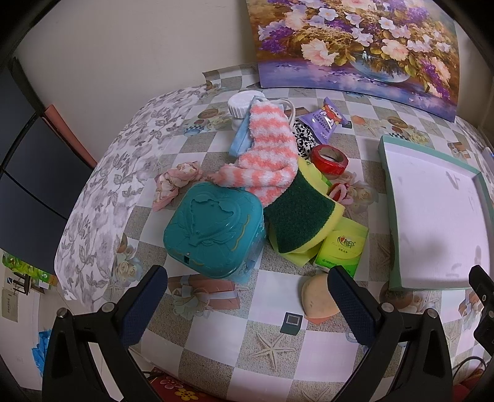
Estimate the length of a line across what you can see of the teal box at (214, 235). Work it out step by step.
True size ≈ 7.9 cm
Endpoints: (198, 272), (236, 188)
Apparent size = √((236 − 198)² + (272 − 188)²) = 92 px
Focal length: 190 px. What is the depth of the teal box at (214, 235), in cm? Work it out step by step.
Depth = focal length × true size / apparent size = 190 × 7.9 / 92 = 16.3 cm
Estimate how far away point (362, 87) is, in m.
0.319
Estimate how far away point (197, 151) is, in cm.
33.6
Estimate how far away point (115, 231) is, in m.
0.298
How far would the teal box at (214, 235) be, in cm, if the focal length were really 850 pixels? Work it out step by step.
Depth = focal length × true size / apparent size = 850 × 7.9 / 92 = 73.0 cm
